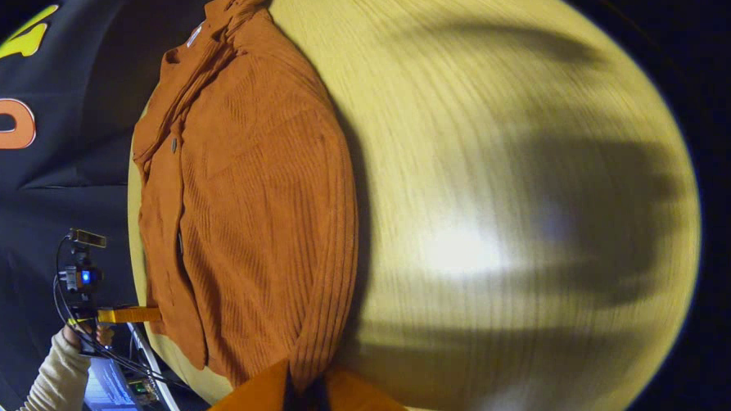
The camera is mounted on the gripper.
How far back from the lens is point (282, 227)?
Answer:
About 131 mm.
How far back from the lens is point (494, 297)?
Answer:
About 81 mm.
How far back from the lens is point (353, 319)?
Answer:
About 112 mm.
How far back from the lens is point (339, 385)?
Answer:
About 88 mm.
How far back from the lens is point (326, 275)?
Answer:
About 106 mm.
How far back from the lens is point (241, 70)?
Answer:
About 180 mm.
